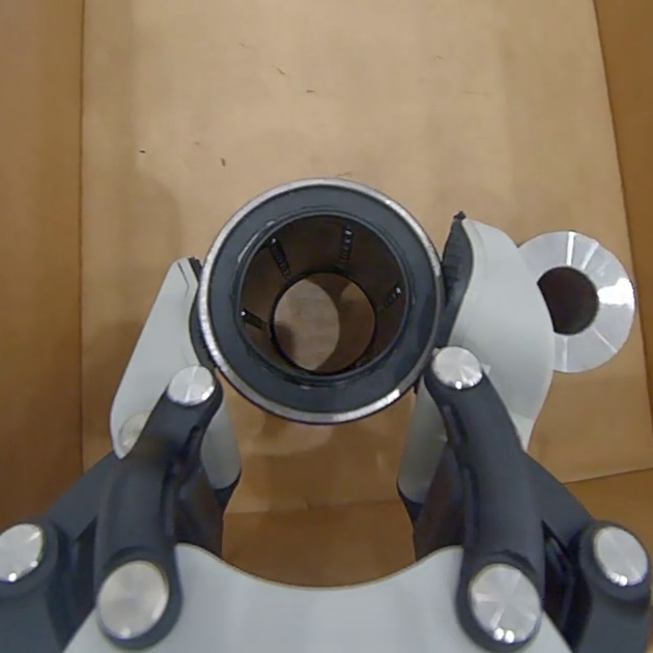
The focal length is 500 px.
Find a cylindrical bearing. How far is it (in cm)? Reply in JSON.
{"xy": [319, 292], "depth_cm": 17.6}
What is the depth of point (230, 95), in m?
0.18
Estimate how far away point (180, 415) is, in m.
0.09
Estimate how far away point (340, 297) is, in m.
0.18
